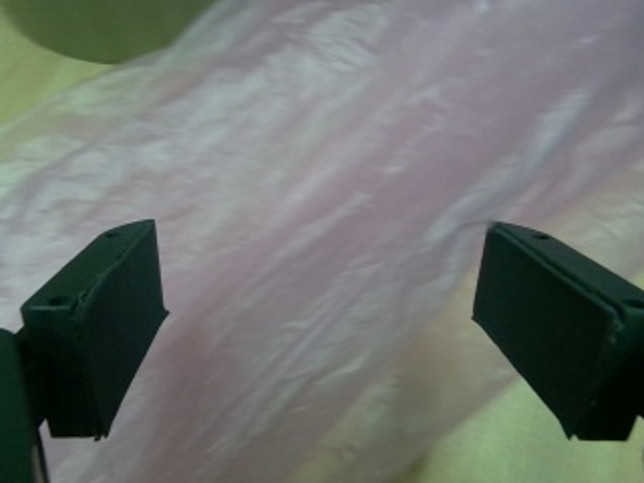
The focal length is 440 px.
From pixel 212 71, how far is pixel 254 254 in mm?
84

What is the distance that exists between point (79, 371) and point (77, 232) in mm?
88

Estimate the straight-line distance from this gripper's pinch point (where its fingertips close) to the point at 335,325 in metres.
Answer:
0.025

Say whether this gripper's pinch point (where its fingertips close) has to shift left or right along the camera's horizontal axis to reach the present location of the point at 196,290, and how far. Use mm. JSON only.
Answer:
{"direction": "left", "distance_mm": 39}

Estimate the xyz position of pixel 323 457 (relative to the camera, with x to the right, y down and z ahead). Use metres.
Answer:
(0.000, 0.057, 0.116)

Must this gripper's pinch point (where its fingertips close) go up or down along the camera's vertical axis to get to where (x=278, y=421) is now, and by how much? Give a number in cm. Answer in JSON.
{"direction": "down", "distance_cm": 4.2}

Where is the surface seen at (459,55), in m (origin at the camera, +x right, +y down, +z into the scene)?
(0.056, -0.077, 0.184)

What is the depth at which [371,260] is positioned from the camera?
0.142 metres

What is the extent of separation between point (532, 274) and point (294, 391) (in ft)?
0.228

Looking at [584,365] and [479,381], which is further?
[479,381]

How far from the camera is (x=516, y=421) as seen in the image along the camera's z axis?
0.402 feet

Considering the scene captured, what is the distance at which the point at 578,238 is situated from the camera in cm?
14.9

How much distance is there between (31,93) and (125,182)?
0.205 ft

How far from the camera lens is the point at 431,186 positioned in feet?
0.510

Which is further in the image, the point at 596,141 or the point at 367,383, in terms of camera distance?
the point at 596,141

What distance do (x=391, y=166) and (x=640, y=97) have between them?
0.340 feet

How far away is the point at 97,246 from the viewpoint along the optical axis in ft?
0.279

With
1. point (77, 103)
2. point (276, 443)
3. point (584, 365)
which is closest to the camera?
point (584, 365)

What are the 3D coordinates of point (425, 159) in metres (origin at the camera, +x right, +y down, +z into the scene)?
(0.037, -0.029, 0.160)

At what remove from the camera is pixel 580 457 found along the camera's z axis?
120 mm

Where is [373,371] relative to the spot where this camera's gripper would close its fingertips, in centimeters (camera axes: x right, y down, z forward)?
(1.5, 3.0, 1.3)

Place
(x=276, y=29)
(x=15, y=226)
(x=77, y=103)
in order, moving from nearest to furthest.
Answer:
(x=15, y=226), (x=77, y=103), (x=276, y=29)

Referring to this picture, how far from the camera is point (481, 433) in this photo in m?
0.121

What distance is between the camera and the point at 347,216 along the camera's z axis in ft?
0.487

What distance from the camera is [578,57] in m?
0.186
